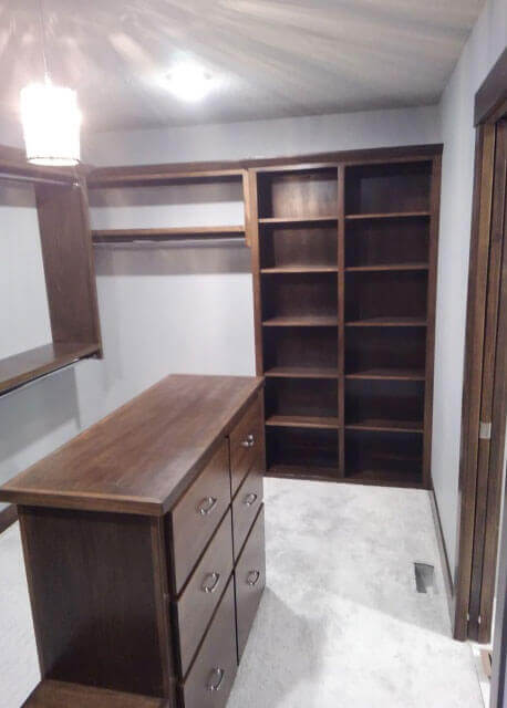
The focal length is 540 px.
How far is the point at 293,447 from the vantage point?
3414mm

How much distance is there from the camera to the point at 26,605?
216 centimetres

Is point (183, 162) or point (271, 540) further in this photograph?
point (183, 162)

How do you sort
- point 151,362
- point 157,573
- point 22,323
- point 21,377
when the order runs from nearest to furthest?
point 157,573 < point 21,377 < point 22,323 < point 151,362

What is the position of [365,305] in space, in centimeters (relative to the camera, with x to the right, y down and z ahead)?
(64, -27, 310)

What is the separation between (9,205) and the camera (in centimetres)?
268

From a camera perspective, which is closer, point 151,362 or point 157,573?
point 157,573

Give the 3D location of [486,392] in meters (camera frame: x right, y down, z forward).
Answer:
(0.74, 0.12, 1.72)

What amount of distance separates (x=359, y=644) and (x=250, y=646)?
0.38 meters

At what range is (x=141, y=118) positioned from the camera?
9.32ft

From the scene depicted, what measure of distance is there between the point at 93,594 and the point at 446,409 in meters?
1.62

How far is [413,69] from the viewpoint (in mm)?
2117

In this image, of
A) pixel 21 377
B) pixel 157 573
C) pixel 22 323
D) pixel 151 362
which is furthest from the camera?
pixel 151 362

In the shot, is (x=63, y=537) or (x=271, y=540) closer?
(x=63, y=537)

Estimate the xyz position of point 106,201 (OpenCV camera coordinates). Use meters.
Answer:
(-0.89, -0.92, 3.30)

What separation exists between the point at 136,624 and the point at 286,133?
2.57m

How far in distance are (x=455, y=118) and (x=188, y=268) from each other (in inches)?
66.0

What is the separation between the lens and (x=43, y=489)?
3.94 feet

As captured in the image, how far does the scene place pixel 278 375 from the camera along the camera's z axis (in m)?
3.10

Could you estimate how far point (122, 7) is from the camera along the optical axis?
145 cm

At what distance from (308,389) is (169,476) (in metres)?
2.11

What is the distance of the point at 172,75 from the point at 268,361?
1.62m

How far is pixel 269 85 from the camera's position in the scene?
228cm
